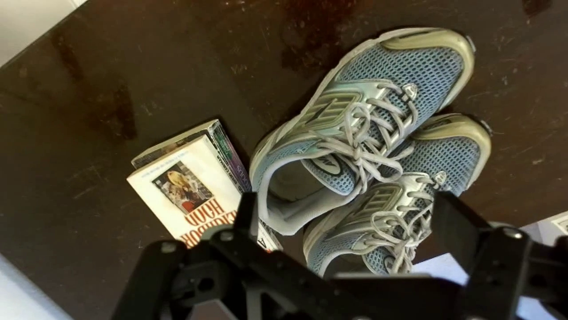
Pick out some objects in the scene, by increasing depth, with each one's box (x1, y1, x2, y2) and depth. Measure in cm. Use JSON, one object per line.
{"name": "blue mesh sneaker", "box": [250, 28, 474, 235], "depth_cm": 27.6}
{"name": "blue mesh sneaker", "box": [304, 114, 491, 276], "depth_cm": 30.4}

